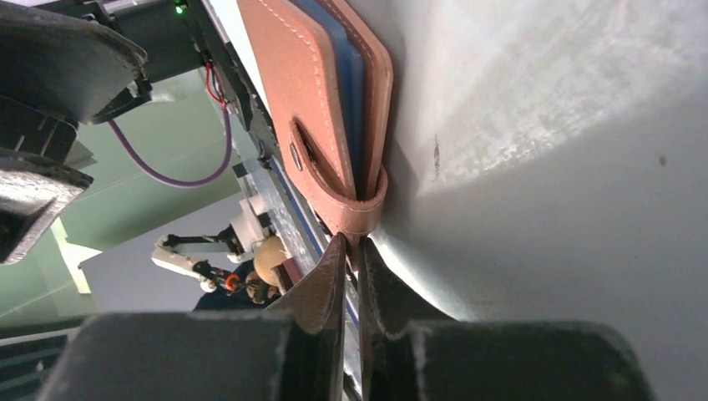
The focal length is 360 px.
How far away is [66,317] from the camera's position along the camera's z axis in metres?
2.76

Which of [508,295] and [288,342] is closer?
[288,342]

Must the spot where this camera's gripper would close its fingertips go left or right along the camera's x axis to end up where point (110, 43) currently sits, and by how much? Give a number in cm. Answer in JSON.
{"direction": "left", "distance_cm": 6.8}

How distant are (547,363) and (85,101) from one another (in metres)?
0.16

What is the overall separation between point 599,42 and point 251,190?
0.85 meters

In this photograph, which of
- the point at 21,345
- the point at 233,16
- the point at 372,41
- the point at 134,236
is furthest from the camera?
the point at 21,345

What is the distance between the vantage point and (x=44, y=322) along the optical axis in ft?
8.54

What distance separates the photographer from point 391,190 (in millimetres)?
120

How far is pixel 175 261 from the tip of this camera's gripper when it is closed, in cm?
98.4

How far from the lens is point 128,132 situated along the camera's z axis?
4.424 ft

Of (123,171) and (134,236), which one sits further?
(134,236)

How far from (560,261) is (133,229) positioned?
226.8cm

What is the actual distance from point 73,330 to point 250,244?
3.17m

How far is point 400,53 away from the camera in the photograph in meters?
0.08

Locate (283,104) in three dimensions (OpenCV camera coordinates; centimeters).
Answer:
(-2.5, -3.3, 12.3)

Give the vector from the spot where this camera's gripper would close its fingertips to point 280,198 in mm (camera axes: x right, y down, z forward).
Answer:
(-83, -19, 250)

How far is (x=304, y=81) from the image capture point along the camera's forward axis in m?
0.09

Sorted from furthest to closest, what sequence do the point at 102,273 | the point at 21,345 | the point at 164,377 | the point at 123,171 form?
the point at 21,345 > the point at 102,273 > the point at 123,171 > the point at 164,377

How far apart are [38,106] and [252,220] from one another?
89.5cm

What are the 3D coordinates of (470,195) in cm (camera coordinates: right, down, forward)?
(2.5, -0.1, 8.1)

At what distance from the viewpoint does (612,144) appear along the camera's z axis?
47 millimetres

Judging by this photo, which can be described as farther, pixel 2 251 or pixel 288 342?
pixel 2 251

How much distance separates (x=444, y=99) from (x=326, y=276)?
0.05 metres

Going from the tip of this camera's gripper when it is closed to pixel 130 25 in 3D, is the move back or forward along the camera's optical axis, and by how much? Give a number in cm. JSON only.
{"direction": "forward", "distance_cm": 14.5}

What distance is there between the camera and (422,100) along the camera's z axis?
8.1cm

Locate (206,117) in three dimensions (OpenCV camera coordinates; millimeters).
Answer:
(-628, -347, 1497)

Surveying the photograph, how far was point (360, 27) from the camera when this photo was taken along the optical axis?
0.08 metres
